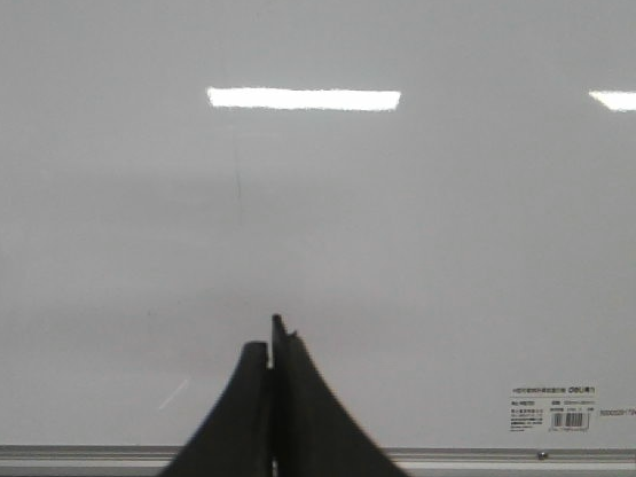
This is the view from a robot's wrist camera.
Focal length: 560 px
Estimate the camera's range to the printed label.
33.5 cm or so.
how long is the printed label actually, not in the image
Looks like 5.1 cm.
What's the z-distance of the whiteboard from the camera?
30.7 cm, roughly.
